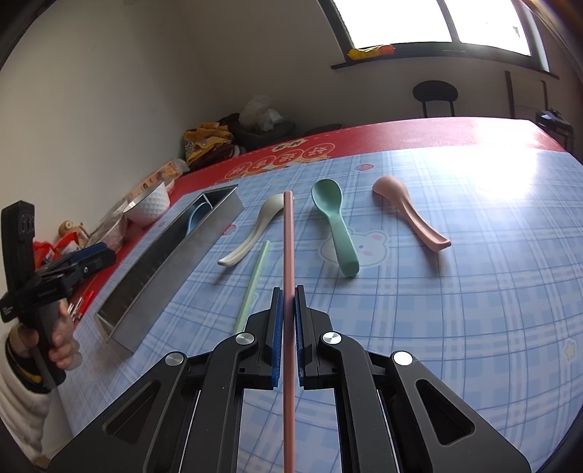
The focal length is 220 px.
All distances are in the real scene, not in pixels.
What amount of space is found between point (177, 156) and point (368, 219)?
1099 millimetres

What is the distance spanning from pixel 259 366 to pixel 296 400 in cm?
7.7

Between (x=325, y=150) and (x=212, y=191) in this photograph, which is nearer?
(x=212, y=191)

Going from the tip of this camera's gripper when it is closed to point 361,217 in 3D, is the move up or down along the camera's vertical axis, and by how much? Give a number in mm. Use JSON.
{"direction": "up", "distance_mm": 62}

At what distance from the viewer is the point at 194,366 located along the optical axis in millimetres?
70

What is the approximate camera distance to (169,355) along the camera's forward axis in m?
0.07

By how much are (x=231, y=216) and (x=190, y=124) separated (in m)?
1.06

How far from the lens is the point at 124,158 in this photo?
74.6 cm

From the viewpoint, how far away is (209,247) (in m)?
0.30

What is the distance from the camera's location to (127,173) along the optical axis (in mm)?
767

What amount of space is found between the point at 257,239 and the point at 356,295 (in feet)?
0.47

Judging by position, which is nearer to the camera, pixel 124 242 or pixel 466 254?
pixel 466 254

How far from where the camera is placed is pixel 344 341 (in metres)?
0.08

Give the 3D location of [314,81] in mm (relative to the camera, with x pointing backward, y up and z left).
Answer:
(-992, 870, -147)

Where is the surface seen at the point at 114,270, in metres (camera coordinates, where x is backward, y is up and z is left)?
(-0.408, -0.067, 0.402)

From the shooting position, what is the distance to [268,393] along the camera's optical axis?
12.7 cm

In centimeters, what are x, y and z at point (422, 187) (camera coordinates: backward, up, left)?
(-22.9, 6.5, -16.2)

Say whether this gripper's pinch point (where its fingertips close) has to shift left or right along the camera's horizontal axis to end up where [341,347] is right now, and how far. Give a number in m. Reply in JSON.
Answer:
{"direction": "right", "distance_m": 0.018}

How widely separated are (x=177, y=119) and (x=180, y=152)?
0.647 ft

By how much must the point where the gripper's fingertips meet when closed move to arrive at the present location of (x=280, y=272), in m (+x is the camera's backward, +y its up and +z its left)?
(-0.086, 0.007, 0.008)

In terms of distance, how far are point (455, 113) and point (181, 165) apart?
139.5 centimetres

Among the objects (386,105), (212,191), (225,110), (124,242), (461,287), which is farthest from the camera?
(225,110)

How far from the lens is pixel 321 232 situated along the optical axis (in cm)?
23.7

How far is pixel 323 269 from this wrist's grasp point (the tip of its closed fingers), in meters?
0.07

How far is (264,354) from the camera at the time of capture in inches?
2.94

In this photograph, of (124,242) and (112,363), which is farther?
(124,242)

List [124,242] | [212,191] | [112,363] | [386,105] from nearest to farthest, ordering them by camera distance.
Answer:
[112,363] < [212,191] < [124,242] < [386,105]
